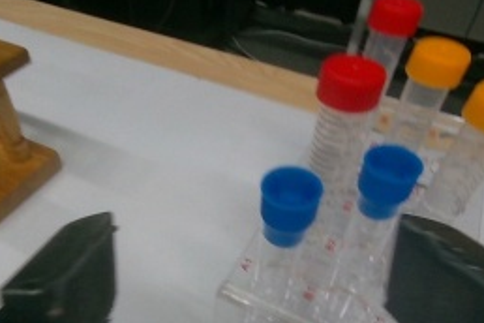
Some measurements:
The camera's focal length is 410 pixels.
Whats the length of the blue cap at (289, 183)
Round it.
about 1 inch

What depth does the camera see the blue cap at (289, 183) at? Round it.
about 4 inches

